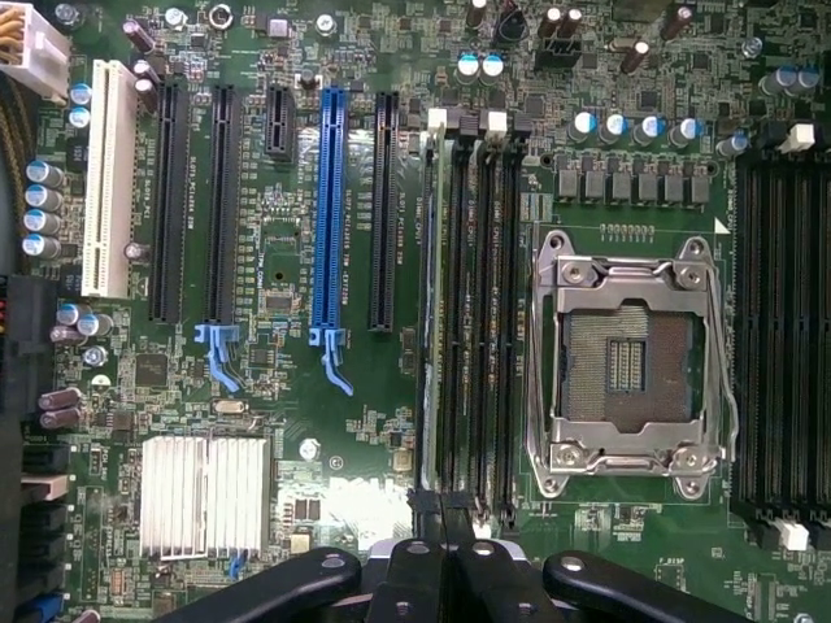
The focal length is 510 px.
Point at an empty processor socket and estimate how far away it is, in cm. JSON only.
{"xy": [629, 357], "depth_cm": 19.8}
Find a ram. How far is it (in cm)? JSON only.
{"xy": [440, 313], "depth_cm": 19.8}
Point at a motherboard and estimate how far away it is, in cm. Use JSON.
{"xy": [260, 428], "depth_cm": 19.6}
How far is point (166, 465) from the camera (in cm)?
18.6
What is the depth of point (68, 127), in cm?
19.6
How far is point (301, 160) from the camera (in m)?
0.200
